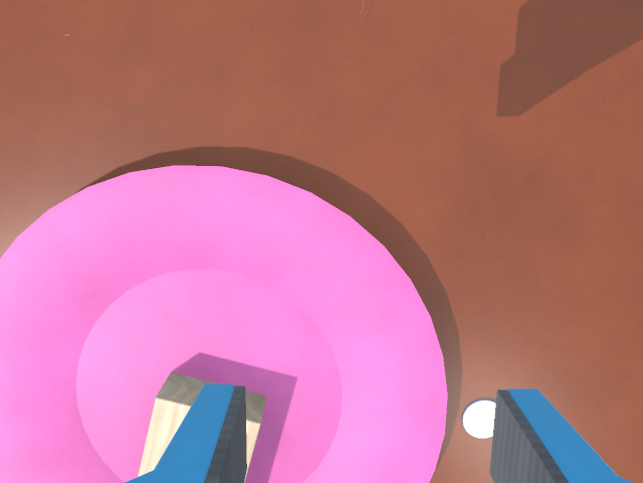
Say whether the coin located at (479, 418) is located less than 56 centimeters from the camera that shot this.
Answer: Yes.
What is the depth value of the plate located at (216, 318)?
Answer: Roughly 25.0 centimeters.
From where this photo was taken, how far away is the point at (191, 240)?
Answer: Roughly 23.7 centimeters.
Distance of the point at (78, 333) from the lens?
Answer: Roughly 25.0 centimeters.
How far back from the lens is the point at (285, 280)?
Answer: Roughly 24.3 centimeters.
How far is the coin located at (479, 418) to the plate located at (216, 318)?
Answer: Roughly 12.9 centimeters.
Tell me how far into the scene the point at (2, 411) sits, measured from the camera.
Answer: Roughly 25.1 centimeters.
